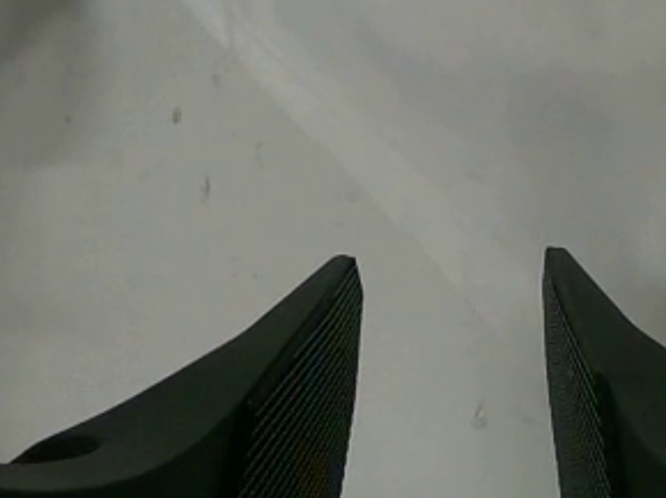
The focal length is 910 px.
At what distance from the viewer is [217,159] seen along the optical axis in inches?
11.39

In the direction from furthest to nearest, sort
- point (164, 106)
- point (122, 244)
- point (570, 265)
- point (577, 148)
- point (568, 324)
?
point (122, 244)
point (164, 106)
point (577, 148)
point (570, 265)
point (568, 324)

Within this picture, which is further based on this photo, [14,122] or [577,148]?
[14,122]

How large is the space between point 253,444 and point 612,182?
0.126 m

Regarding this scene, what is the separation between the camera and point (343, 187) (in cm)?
25.0

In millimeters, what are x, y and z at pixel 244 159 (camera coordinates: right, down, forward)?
(-26, -27, 279)

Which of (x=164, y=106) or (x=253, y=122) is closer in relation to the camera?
(x=253, y=122)

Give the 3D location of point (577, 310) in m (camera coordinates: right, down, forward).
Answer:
(0.031, 0.008, 0.112)

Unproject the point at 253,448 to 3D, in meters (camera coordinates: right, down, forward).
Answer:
(-0.007, 0.018, 0.087)

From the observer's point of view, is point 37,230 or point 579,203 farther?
point 37,230

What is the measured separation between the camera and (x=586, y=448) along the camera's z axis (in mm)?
89

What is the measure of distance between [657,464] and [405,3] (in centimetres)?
17.8

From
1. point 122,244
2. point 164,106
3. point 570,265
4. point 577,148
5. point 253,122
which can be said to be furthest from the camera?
point 122,244

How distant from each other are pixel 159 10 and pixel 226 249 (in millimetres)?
82

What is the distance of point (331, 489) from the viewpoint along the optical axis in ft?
0.418

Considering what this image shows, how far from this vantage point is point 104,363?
13.98 inches

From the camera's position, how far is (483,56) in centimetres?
20.9

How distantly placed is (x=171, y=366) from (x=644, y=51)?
202 millimetres

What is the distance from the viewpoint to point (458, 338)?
0.746 feet

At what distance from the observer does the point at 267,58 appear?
265 mm

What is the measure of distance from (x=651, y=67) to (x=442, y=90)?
57mm

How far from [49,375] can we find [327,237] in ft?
0.587

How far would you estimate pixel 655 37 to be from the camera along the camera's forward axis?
0.176 m
